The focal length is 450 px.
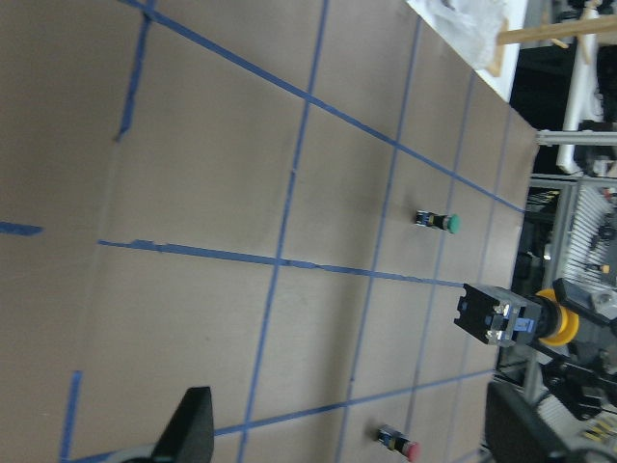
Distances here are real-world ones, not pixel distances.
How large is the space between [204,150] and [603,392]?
47.3 centimetres

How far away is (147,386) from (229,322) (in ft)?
0.418

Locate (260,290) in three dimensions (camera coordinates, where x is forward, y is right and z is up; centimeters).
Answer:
(63.2, -7.1, -8.1)

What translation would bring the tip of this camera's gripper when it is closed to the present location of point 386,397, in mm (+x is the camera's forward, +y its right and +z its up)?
(762, 142, -282)

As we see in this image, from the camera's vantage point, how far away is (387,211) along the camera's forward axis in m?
0.825

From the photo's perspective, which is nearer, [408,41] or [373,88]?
[373,88]

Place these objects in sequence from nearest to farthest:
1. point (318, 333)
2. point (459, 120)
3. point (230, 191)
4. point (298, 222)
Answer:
point (230, 191) < point (298, 222) < point (318, 333) < point (459, 120)

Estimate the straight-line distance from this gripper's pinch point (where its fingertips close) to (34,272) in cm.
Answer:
38.0

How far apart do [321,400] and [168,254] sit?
1.341 feet

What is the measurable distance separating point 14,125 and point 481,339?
0.453m

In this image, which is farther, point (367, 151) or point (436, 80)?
point (436, 80)

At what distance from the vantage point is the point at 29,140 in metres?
0.403

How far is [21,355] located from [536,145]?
1.363m

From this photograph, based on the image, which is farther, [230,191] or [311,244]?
[311,244]

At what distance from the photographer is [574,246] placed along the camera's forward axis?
188.5cm

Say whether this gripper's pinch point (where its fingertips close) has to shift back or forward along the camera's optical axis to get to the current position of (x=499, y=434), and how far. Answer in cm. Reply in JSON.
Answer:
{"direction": "back", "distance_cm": 2.6}

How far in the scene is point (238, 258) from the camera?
59.5cm

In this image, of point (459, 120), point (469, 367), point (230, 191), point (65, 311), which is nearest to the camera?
point (65, 311)

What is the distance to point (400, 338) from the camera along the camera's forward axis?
3.042 feet

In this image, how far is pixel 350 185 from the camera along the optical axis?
29.06 inches

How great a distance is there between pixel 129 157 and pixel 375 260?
48.6 cm

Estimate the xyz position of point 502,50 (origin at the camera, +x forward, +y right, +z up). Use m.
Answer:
(1.208, 0.518, 0.495)

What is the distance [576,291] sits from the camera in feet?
1.388

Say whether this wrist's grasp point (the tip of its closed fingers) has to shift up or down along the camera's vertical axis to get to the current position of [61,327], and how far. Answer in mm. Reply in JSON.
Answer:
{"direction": "down", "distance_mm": 37}

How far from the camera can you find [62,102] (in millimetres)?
417

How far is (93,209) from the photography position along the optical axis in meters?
0.452

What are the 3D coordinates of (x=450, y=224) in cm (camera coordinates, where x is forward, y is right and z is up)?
(85.8, 26.7, 1.7)
